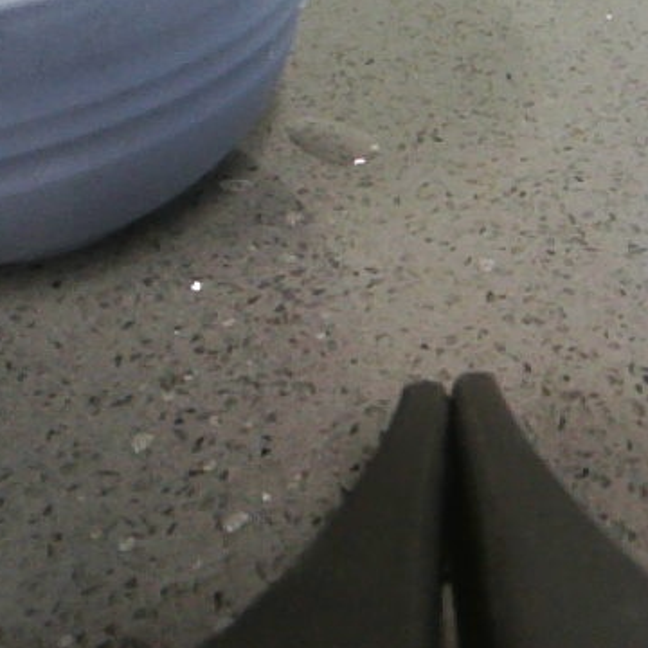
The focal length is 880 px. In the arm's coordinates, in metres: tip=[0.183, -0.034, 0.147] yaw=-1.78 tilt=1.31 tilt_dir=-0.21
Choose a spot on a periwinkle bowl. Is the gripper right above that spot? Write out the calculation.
Periwinkle bowl: at (54, 27)
Spot straight below the gripper: (468, 577)
Gap right in the image ≈ -0.051 m
Gap up in the image ≈ 0.035 m
Image right, in the arm's axes = (cos(yaw), sin(yaw)) = (cos(-1.78), sin(-1.78)) = (-0.208, -0.978)
Image up, in the arm's axes = (-sin(yaw), cos(yaw)) = (0.978, -0.208)
Move = gap right × image right + gap up × image up = -0.051 × (-0.208, -0.978) + 0.035 × (0.978, -0.208) = (0.045, 0.043) m
New position = tip + move = (0.183, -0.034) + (0.045, 0.043) = (0.228, 0.009) m
Distance to move = √(0.045² + 0.043²) = 0.062 m
Lined up (within 0.02 m)? 0.062 ≥ 0.02, so no
